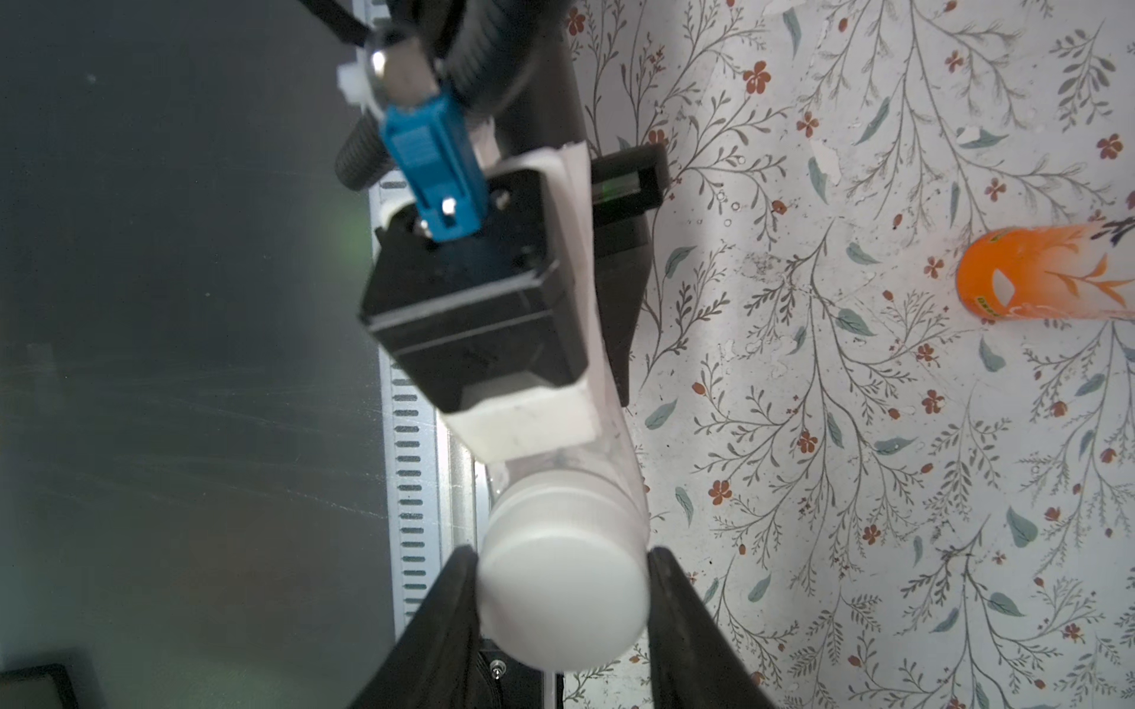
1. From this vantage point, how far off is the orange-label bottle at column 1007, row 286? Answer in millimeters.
252 millimeters
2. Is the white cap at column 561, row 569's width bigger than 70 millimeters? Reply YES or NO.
NO
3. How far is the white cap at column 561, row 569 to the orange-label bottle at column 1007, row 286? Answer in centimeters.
34.2 centimeters
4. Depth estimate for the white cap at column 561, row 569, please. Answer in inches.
3.1 inches
